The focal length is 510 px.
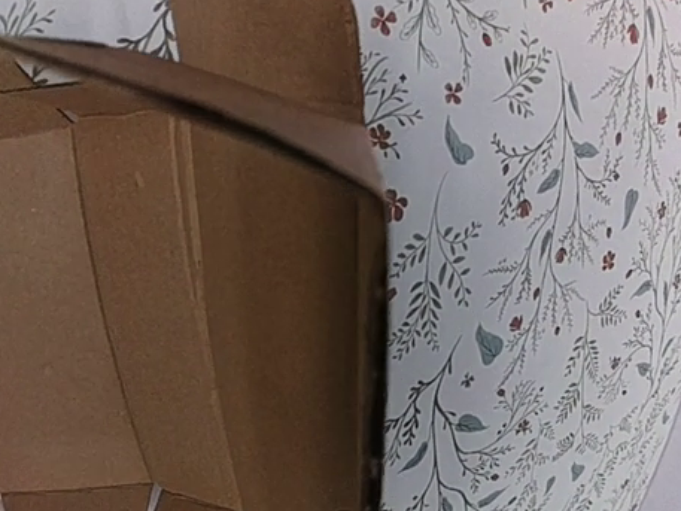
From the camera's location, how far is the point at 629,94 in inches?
12.37

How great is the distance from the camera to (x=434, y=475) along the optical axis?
32.9 cm

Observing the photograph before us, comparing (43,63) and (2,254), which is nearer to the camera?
(43,63)

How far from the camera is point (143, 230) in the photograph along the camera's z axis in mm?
178

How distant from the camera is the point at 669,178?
14.21 inches

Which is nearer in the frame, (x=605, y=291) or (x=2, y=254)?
(x=2, y=254)

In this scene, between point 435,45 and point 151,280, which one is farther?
point 435,45

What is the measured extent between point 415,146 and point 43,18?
18.4cm

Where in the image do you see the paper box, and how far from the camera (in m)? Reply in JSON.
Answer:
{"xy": [102, 289], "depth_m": 0.187}

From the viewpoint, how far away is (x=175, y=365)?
0.644ft

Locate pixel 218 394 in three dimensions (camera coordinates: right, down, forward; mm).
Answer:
(-50, 57, 200)

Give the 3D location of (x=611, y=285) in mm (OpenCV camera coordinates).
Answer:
(212, 22, 359)

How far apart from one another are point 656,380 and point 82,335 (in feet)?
1.679

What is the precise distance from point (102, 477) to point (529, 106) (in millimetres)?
303

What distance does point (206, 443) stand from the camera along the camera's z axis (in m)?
0.208

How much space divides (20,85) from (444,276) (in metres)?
0.230

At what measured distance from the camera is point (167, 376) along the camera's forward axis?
0.198 meters

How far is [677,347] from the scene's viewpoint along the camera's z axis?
0.449 metres
